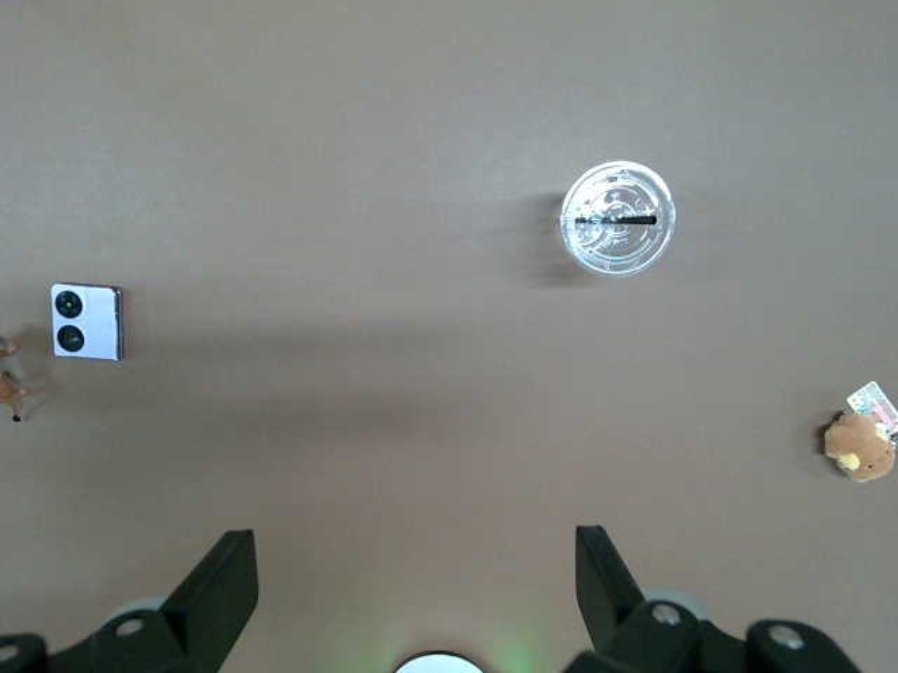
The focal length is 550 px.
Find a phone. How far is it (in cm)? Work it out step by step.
Pixel: (89, 320)
Edges: (87, 285), (87, 358)
Size in the image = 358 − 285 = 73 px
Actual size ≈ 8.4 cm
Depth = focal length × actual size / size in the image = 550 × 8.4 / 73 = 63.3 cm
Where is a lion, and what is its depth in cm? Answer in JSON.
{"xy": [6, 383], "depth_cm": 62.9}
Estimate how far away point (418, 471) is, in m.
0.654
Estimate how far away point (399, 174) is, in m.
0.593
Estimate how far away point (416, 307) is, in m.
0.619
